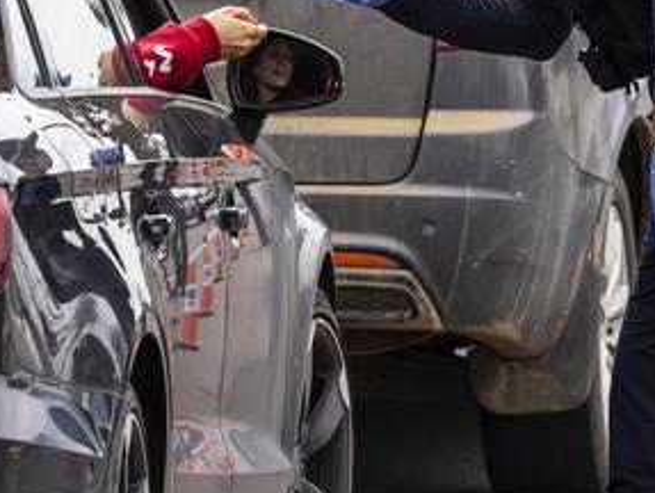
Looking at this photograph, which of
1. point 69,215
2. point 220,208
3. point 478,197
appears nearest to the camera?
point 69,215

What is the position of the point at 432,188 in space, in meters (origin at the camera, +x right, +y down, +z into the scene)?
(0.23, -0.13, 16.23)

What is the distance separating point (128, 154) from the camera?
11.4 metres

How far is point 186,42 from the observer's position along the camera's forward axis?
509 inches

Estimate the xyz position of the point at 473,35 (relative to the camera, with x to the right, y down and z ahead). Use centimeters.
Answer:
(27, -39, 1360)

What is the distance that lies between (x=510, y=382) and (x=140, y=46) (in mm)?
4226

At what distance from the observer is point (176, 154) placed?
473 inches

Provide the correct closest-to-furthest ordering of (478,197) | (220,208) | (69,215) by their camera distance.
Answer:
1. (69,215)
2. (220,208)
3. (478,197)

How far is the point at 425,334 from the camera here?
54.1 ft

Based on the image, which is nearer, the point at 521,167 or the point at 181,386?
the point at 181,386

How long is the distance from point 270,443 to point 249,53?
751 mm

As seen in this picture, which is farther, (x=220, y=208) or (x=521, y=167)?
(x=521, y=167)

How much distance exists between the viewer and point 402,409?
68.9 feet

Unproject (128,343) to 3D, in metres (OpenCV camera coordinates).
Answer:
(-0.29, 0.14, 10.64)

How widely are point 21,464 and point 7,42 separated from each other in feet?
3.66

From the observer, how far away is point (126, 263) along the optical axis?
1087 cm

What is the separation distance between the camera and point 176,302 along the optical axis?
11.5m

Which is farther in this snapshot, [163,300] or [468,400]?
[468,400]

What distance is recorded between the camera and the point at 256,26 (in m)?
13.3

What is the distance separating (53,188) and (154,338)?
2.55 feet

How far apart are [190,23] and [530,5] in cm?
77

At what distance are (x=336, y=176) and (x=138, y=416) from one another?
546cm

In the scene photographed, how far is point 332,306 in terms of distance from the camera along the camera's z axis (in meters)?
14.5
